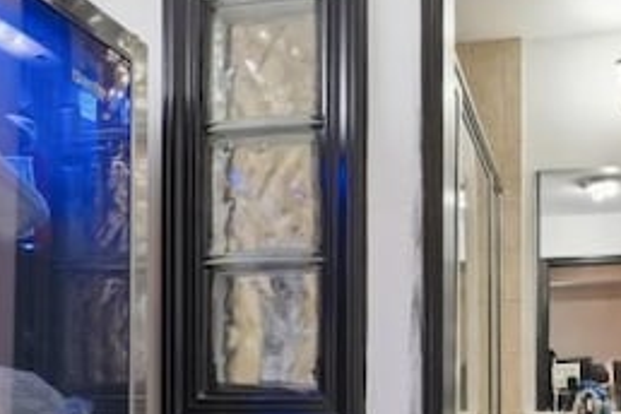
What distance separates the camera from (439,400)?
41.9 inches

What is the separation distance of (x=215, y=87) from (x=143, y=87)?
0.13 meters

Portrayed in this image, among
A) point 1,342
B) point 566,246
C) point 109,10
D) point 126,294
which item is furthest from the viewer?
point 566,246

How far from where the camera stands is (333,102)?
1.18 metres

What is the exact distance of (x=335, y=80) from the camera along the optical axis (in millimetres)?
1181

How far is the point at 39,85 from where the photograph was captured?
3.33ft

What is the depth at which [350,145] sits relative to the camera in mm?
1158

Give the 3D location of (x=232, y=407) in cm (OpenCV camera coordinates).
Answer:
(-12, 31, 116)

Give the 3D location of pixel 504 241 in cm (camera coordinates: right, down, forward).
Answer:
(75, 13, 288)

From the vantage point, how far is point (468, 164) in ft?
6.66

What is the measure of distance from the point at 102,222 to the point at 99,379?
21cm

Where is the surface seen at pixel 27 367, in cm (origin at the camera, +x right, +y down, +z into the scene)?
(-32, 19, 94)

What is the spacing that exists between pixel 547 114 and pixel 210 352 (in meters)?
2.17

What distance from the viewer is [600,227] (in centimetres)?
283

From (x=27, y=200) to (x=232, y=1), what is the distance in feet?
1.57

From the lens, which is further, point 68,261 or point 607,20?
point 607,20

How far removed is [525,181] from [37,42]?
2245 mm

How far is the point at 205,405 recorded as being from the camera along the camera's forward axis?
46.2 inches

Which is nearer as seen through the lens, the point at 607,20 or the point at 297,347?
the point at 297,347

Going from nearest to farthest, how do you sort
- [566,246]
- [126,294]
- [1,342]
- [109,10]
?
[1,342] → [126,294] → [109,10] → [566,246]

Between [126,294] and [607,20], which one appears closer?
[126,294]

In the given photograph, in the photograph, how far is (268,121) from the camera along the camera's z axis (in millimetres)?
1224

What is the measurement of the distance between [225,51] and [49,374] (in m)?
0.57
